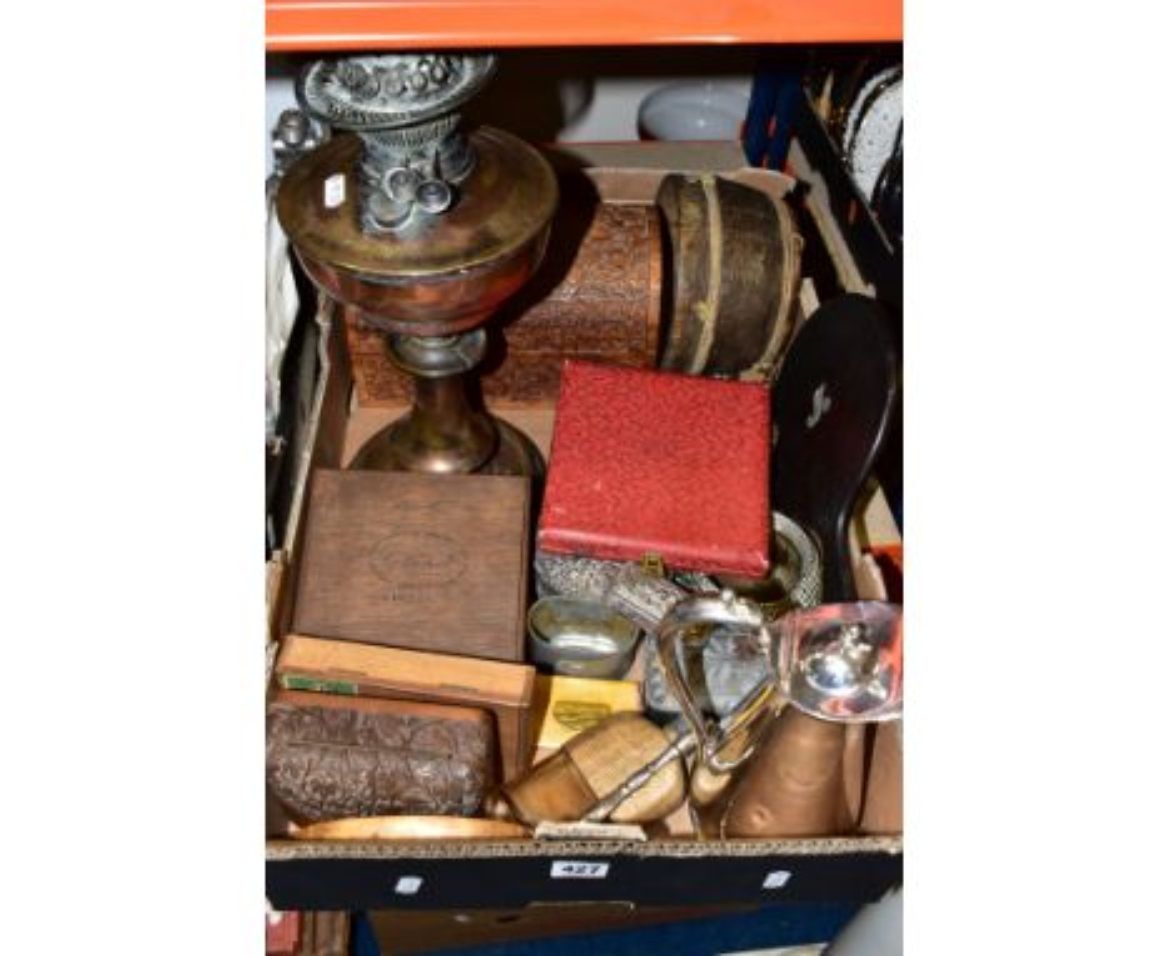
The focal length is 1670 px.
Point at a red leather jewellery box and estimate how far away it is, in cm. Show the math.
Position in the image: (659, 469)
Edge pixels: (554, 439), (766, 501)
Size in pixels = √((766 - 554)² + (501 - 439)²) = 221 px
Actual size ≈ 16.3 cm
Distance = focal length · actual size / size in pixels = 1670 · 16.3 / 221 = 123.2 cm
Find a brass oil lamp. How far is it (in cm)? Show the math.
Position in the image: (419, 239)
Edge pixels: (384, 58), (464, 469)
Size in pixels = √((464 - 384)² + (469 - 58)²) = 419 px
Actual size ≈ 26.8 cm
Distance = focal length · actual size / size in pixels = 1670 · 26.8 / 419 = 106.8 cm
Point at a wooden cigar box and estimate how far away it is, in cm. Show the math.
Position in the image: (419, 684)
Edge pixels: (281, 649), (529, 711)
Size in pixels = √((529 - 281)² + (711 - 649)²) = 256 px
Actual size ≈ 16.8 cm
Distance = focal length · actual size / size in pixels = 1670 · 16.8 / 256 = 109.6 cm
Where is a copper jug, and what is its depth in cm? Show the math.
Position in the image: (801, 699)
Edge pixels: (756, 834), (819, 606)
Size in pixels = √((819 - 756)² + (834 - 606)²) = 237 px
Actual size ≈ 14.1 cm
Distance = focal length · actual size / size in pixels = 1670 · 14.1 / 237 = 99.4 cm
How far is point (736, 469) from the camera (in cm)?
123.3
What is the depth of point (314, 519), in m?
1.194
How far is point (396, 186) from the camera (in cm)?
104.8
